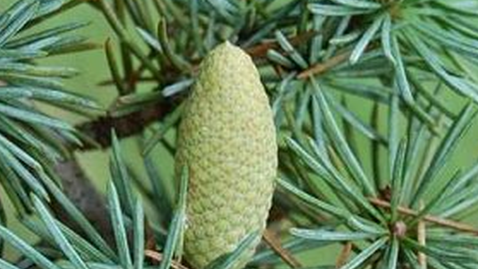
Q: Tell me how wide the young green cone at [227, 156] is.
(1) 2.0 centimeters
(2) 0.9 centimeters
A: (1)
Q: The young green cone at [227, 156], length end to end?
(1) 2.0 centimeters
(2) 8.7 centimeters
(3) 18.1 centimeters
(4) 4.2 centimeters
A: (4)
